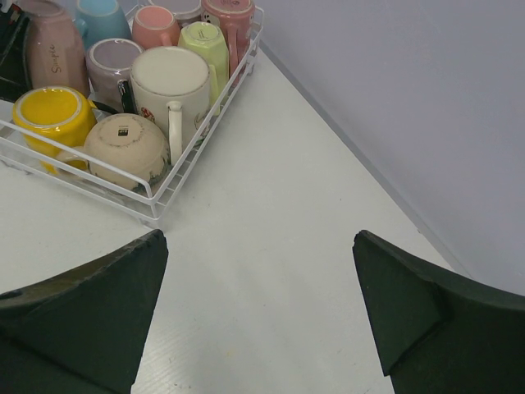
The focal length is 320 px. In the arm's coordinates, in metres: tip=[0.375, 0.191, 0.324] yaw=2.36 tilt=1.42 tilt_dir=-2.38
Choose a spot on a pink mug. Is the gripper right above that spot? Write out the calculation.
Pink mug: at (156, 26)
Going straight down, the gripper lands at: (219, 333)
Gap right in the picture ≈ -0.132 m
Gap up in the picture ≈ 0.392 m
Picture right, in the arm's axes = (cos(yaw), sin(yaw)) = (cos(2.36), sin(2.36)) = (-0.710, 0.704)
Picture up, in the arm's axes = (-sin(yaw), cos(yaw)) = (-0.704, -0.710)
Move = gap right * picture right + gap up * picture up = -0.132 * (-0.710, 0.704) + 0.392 * (-0.704, -0.710) = (-0.182, -0.371) m
Goal = tip + move = (0.375, 0.191) + (-0.182, -0.371) = (0.193, -0.180) m
Distance to move = sqrt((-0.182)^2 + (-0.371)^2) = 0.413 m
Lined up (within 0.02 m)? 0.413 >= 0.02, so no
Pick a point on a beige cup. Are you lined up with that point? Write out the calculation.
Beige cup: at (126, 141)
Going straight down, the gripper lands at: (219, 333)
Gap right in the picture ≈ -0.130 m
Gap up in the picture ≈ 0.185 m
Picture right, in the arm's axes = (cos(yaw), sin(yaw)) = (cos(2.36), sin(2.36)) = (-0.710, 0.704)
Picture up, in the arm's axes = (-sin(yaw), cos(yaw)) = (-0.704, -0.710)
Move = gap right * picture right + gap up * picture up = -0.130 * (-0.710, 0.704) + 0.185 * (-0.704, -0.710) = (-0.038, -0.223) m
Goal = tip + move = (0.375, 0.191) + (-0.038, -0.223) = (0.337, -0.032) m
Distance to move = sqrt((-0.038)^2 + (-0.223)^2) = 0.226 m
Lined up (within 0.02 m)? 0.226 >= 0.02, so no
